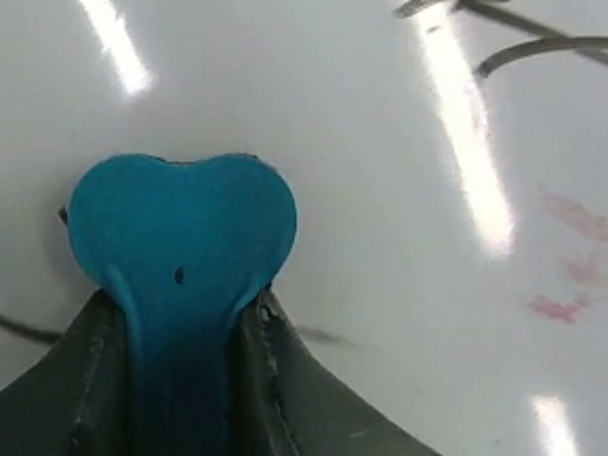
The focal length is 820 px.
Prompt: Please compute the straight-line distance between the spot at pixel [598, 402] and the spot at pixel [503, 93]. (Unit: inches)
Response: 2.5 in

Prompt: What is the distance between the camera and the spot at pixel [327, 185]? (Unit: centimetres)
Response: That's 15.7 cm.

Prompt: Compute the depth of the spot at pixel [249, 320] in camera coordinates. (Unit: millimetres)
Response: The spot at pixel [249, 320] sits about 123 mm away.

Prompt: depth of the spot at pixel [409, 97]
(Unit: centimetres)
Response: Depth: 15.8 cm.

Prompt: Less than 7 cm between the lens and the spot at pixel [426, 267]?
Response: No.

